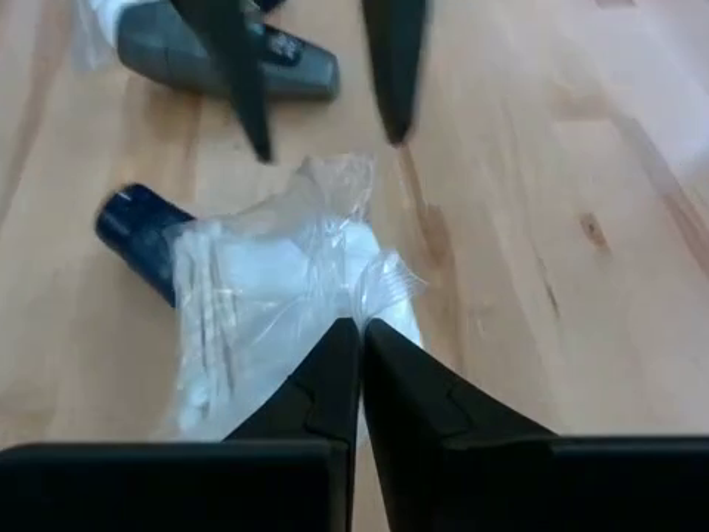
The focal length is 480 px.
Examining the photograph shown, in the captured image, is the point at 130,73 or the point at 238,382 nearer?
the point at 238,382

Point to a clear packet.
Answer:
[282,297]

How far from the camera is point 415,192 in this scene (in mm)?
220

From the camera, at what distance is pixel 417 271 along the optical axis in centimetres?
19.8

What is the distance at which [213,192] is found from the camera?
21.9 cm

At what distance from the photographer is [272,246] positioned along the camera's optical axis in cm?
16.4

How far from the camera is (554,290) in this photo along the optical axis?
194 millimetres

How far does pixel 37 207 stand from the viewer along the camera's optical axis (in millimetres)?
213

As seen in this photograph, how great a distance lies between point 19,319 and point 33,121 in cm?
12.2

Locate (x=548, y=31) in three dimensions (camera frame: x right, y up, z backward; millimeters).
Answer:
(114, 138, -289)

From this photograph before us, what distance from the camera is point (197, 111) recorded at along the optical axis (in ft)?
0.817

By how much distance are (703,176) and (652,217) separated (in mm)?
39

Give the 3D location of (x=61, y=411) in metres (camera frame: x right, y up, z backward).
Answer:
(-0.104, -0.052, -0.163)

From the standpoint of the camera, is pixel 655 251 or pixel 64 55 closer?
pixel 655 251

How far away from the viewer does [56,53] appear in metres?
0.276

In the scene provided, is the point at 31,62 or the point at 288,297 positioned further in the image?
the point at 31,62

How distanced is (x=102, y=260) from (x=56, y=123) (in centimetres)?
10.0

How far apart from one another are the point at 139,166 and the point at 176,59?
0.175ft
